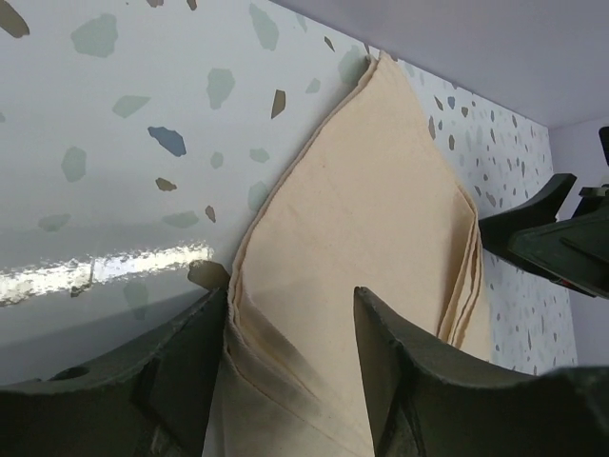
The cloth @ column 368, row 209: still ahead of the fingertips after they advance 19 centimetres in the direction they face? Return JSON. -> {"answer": false}
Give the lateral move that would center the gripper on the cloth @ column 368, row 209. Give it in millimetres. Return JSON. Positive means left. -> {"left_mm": -44}
